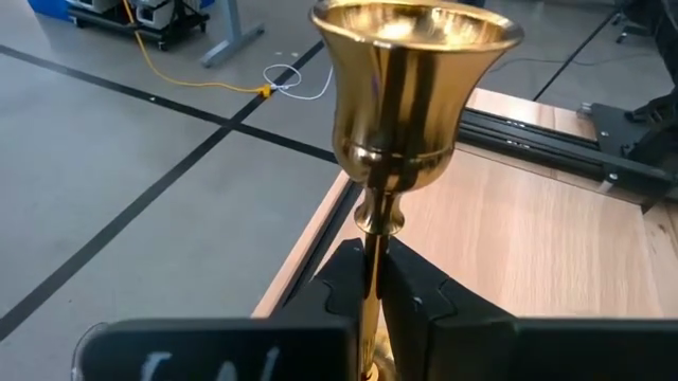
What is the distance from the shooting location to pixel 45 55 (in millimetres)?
2290

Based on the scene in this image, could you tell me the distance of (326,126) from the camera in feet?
6.358

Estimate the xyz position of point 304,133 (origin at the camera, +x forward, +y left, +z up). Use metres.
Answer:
(1.880, 0.204, 0.327)

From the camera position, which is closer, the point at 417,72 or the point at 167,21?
the point at 417,72

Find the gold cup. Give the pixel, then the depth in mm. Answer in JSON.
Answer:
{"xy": [414, 90], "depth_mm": 67}

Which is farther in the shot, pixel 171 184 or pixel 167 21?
pixel 167 21

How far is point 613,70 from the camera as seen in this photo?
2.640 m

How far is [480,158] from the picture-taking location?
28.4 centimetres

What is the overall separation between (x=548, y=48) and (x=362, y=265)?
3472mm

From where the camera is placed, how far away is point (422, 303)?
0.065m

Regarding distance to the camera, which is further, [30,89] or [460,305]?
[30,89]

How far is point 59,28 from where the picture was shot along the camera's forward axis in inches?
100.59

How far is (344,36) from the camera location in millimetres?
66

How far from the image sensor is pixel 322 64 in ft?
7.945

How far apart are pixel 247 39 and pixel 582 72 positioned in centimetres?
255.0

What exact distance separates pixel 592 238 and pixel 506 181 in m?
0.068

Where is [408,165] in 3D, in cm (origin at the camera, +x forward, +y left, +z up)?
(7.6, -1.5, 0.6)

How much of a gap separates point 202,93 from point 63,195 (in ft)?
3.067
